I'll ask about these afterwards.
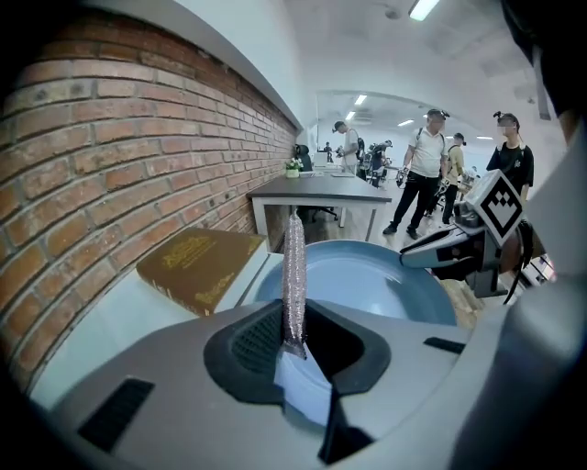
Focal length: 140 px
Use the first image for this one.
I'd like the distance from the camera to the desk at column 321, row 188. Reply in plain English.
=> It's 0.860 m away.
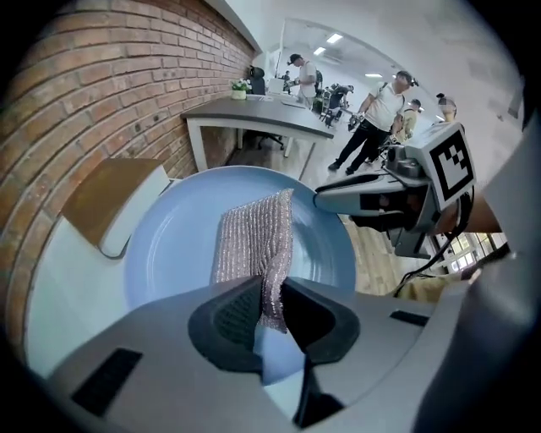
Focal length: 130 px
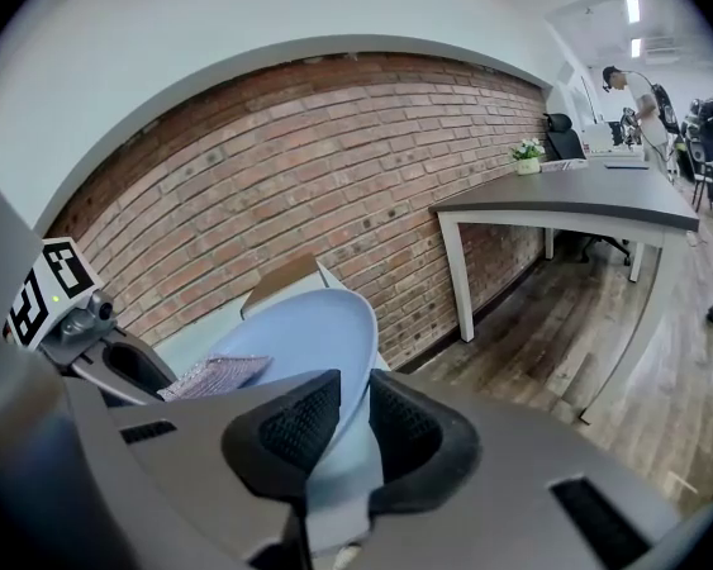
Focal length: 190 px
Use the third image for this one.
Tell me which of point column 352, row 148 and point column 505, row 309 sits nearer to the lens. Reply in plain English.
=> Point column 352, row 148 is in front.
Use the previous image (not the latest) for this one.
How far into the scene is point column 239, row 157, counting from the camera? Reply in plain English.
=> Looks like 1.725 m.
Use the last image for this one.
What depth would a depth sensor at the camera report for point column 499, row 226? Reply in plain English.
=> I'd estimate 0.976 m.
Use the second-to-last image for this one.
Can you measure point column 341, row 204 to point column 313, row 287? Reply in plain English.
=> 0.109 m or so.
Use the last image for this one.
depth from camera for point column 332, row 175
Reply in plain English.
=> About 0.612 m.
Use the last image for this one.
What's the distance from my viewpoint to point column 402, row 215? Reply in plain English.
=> Somewhere near 0.743 m.
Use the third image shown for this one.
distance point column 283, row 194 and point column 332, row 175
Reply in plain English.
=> Straight line: 0.185 m.
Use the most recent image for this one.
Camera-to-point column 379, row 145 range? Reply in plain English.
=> Point column 379, row 145 sits about 0.633 m away.
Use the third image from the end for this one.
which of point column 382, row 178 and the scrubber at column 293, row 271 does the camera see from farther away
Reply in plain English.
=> Point column 382, row 178 is more distant.
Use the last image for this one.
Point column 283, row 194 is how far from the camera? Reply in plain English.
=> Estimated at 0.577 m.
